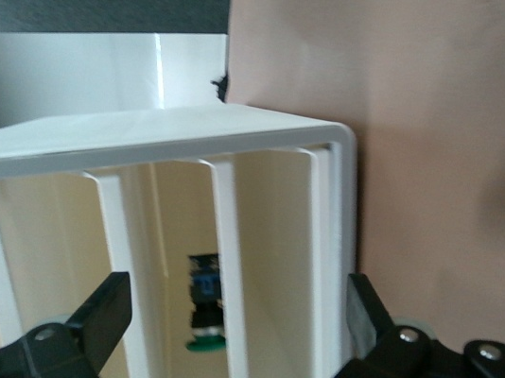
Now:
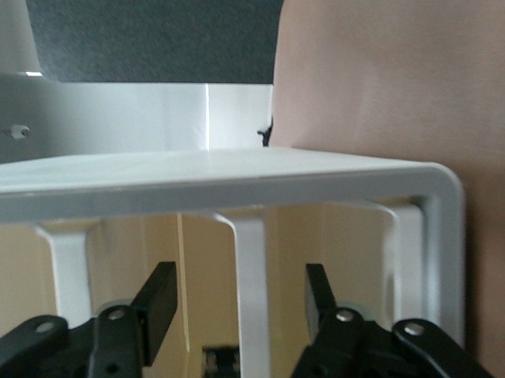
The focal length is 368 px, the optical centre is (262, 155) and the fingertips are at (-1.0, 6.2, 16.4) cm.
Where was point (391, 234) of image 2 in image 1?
[313, 168]
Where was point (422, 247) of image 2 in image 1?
[331, 175]
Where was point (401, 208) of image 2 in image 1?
[318, 151]
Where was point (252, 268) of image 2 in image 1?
[226, 193]
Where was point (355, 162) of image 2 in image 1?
[289, 121]
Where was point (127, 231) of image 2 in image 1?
[129, 172]
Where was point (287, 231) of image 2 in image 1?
[247, 171]
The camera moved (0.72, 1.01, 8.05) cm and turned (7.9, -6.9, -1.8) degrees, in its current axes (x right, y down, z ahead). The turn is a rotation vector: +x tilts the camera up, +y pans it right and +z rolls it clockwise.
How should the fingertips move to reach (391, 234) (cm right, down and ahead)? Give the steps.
Same point in image 1: (313, 168)
Lens distortion: small
Corrected for the turn = (313, 168) rotated by (-7.9, 6.9, 1.8) degrees = (359, 223)
Shift in x = 359 - 391 = -32 px
Pixels from centre = 359 - 262 = 97 px
Depth = (focal length × move right - pixels from centre × move ahead) / shift = (368 × 0.72 - 97 × 8.05) / (-32) = (264.96 - 780.85) / (-32) = -515.89 / (-32) = 16.1 cm
Right of the camera = (x - centre x) × depth / focal length = (391 - 262) × 16.1 / 368 = 5.6 cm
Down from the camera = (y - centre y) × depth / focal length = (234 - 155) × 16.1 / 368 = 3.5 cm
Offset = (right, down, depth) - fingertips = (5.6, 3.5, 16.1) - (-1.0, 6.2, 16.4) = (6.6, -2.7, -0.3) cm
Between the fingers? no
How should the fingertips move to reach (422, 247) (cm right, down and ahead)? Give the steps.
Same point in image 1: (331, 175)
Lens distortion: small
Corrected for the turn = (331, 175) rotated by (-7.9, 6.9, 1.8) degrees = (378, 231)
Shift in x = 378 - 422 = -44 px
Pixels from centre = 378 - 262 = 116 px
Depth = (focal length × move right - pixels from centre × move ahead) / shift = (368 × 0.72 - 116 × 8.05) / (-44) = (264.96 - 933.8) / (-44) = -668.84 / (-44) = 15.2 cm
Right of the camera = (x - centre x) × depth / focal length = (422 - 262) × 15.2 / 368 = 6.6 cm
Down from the camera = (y - centre y) × depth / focal length = (247 - 155) × 15.2 / 368 = 3.8 cm
Offset = (right, down, depth) - fingertips = (6.6, 3.8, 15.2) - (-1.0, 6.2, 16.4) = (7.6, -2.4, -1.2) cm
Between the fingers? no
